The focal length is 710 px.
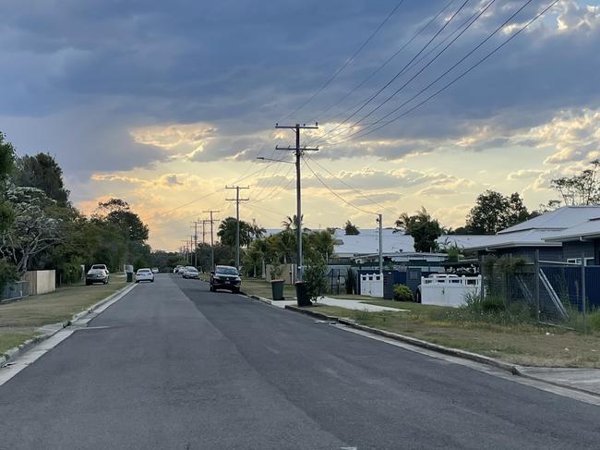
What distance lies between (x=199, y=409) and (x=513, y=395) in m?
4.50

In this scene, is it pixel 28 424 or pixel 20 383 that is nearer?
pixel 28 424

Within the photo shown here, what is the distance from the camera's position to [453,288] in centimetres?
3139

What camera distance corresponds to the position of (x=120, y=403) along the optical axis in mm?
9297

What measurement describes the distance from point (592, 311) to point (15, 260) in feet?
141

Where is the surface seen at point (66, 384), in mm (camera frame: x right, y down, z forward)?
(-3595, 2463, 10875)

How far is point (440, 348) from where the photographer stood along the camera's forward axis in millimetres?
15461

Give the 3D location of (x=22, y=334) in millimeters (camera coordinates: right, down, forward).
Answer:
(-7020, 2780, 17844)

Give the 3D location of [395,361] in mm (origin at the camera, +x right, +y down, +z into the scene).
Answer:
(1847, 2641, 13633)

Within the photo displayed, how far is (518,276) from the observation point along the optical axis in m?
21.1

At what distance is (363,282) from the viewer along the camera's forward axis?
42.1m

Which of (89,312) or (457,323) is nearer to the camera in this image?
(457,323)

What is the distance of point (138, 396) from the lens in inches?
384

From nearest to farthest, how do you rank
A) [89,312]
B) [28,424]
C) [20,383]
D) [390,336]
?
[28,424] → [20,383] → [390,336] → [89,312]

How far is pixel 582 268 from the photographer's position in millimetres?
18625

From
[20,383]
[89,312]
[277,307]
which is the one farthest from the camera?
[277,307]

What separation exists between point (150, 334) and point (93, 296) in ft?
77.9

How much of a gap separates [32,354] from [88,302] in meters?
19.4

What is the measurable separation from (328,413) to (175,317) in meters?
16.6

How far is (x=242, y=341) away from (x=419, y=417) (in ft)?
28.8

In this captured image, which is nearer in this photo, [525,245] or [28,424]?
[28,424]

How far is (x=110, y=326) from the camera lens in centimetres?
2142

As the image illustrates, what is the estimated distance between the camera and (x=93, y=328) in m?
21.0
